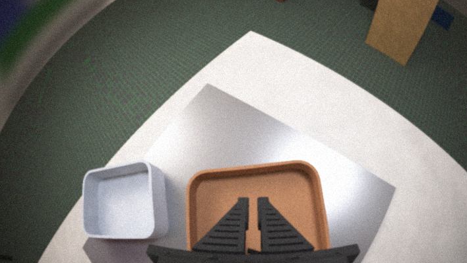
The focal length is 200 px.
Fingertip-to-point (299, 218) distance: 11.7 cm.
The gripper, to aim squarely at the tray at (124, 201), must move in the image down.
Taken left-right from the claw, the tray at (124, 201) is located 18.2 cm left.
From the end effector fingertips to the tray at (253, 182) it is 11.5 cm.
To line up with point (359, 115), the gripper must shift right.
